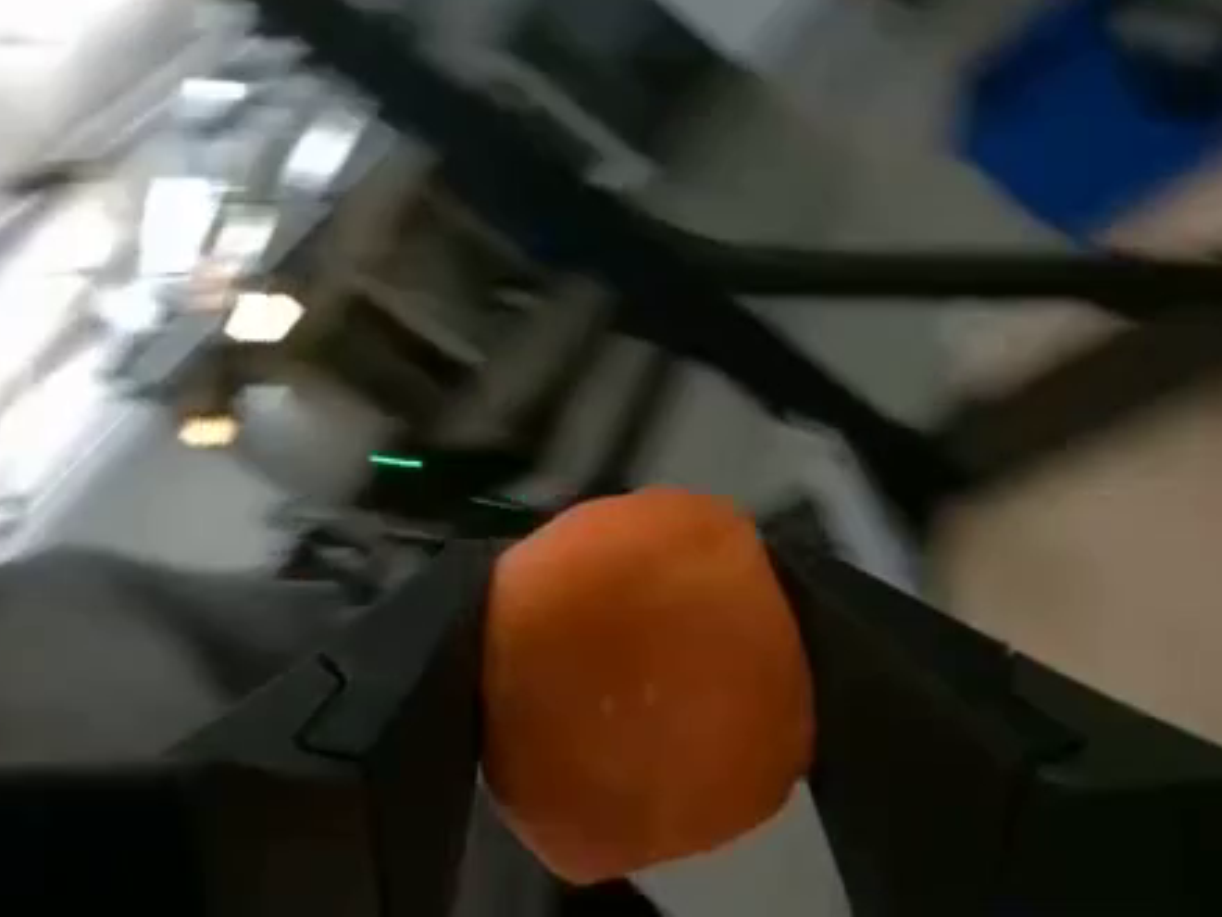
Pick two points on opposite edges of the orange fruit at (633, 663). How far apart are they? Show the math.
True size ≈ 3.8 cm
Edges: (590, 500), (684, 858)
Size in pixels = √((684 − 590)² + (858 − 500)²) = 370 px
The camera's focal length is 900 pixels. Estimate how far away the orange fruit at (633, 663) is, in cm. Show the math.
Distance from the camera = focal length × true size / size in pixels = 900 × 3.8 / 370 = 9.2 cm
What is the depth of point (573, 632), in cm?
8.9
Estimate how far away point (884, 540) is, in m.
0.52
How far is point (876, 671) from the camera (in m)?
0.08
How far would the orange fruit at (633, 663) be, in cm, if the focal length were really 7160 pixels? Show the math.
Distance from the camera = focal length × true size / size in pixels = 7160 × 3.8 / 370 = 73.5 cm
